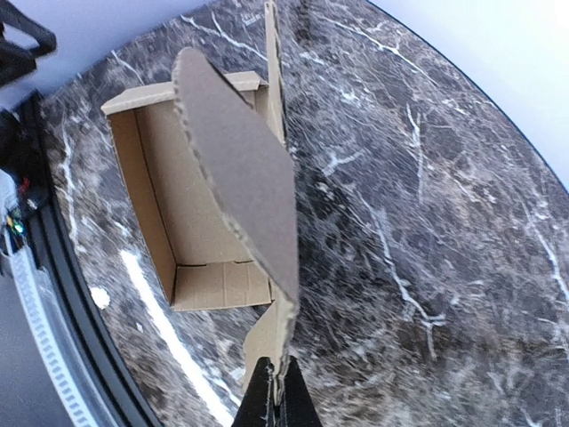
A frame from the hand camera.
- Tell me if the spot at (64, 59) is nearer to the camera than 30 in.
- yes
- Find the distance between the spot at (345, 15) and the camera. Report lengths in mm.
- About 509 mm.
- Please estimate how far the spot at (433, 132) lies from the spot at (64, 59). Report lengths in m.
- I'd say 0.694 m.
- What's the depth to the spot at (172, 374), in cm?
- Roughly 30.7 cm.
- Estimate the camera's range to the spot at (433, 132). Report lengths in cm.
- The camera is 40.8 cm from the spot at (433, 132).
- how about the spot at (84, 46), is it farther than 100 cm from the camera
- no
